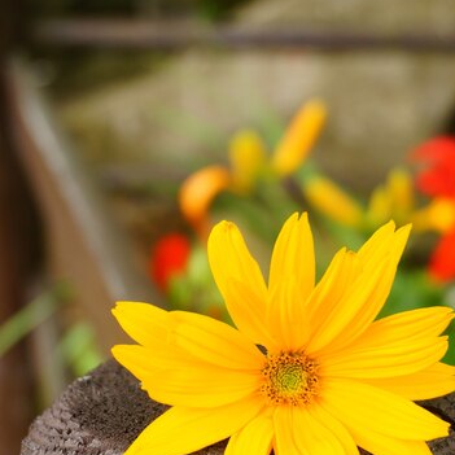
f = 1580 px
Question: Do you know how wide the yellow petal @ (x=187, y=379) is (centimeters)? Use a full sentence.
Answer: The yellow petal @ (x=187, y=379) is roughly 1.0 centimeters across.

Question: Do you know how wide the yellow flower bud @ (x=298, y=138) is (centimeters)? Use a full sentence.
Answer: The yellow flower bud @ (x=298, y=138) is roughly 1.5 centimeters across.

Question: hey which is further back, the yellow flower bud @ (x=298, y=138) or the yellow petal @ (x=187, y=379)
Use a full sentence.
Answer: Comparing how far the yellow flower bud @ (x=298, y=138) and the yellow petal @ (x=187, y=379) are from the camera, the farther is the yellow flower bud.

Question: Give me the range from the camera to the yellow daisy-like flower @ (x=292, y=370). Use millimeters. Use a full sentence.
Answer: From the lens, the yellow daisy-like flower @ (x=292, y=370) is about 372 millimeters away.

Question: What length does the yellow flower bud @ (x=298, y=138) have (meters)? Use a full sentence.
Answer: In real life, the yellow flower bud @ (x=298, y=138) is about 0.042 meters long.

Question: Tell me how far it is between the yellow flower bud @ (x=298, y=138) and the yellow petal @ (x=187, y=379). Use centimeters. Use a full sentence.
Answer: The real-world distance between the yellow flower bud @ (x=298, y=138) and the yellow petal @ (x=187, y=379) is approximately 43.3 centimeters.

